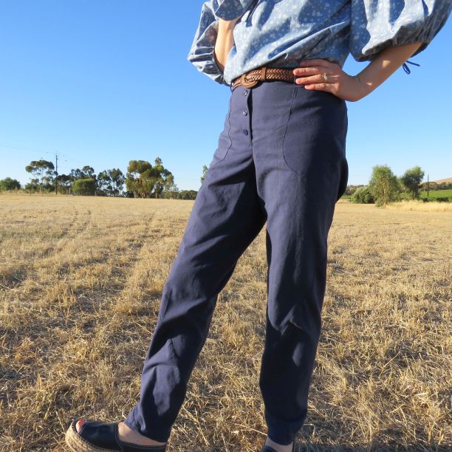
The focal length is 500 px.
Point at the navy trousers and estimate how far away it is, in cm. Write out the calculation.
Position in the image: (225, 220)
Opposite edges: (166, 439), (302, 87)
Apparent span = sqrt((302 - 166)**2 + (439 - 87)**2) = 377 px
Physical span ~ 98.0 cm
Distance = focal length * physical span / apparent span = 500 * 98.0 / 377 = 130.0 cm
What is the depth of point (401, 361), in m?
1.904
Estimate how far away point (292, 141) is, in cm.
121.6
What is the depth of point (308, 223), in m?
1.217
